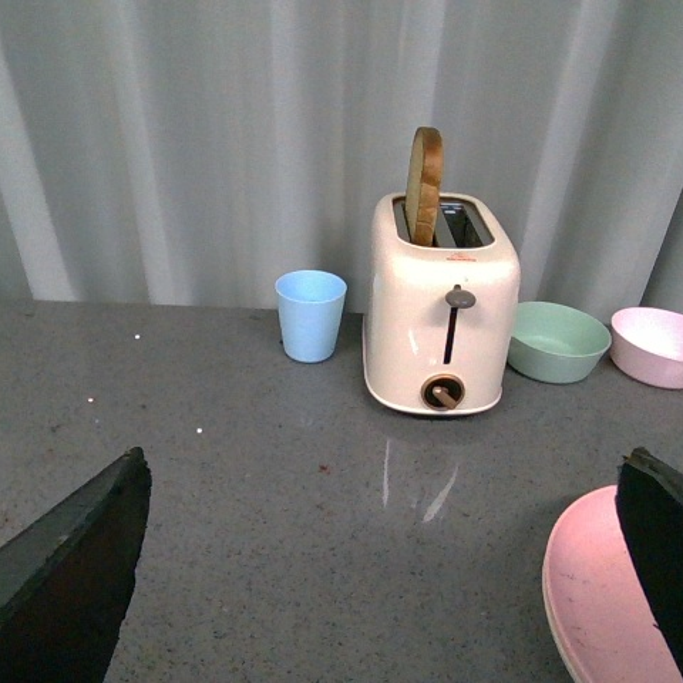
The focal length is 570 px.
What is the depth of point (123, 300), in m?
0.77
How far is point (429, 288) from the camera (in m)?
0.48
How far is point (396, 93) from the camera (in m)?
0.61
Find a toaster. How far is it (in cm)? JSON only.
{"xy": [441, 299], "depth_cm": 48.5}
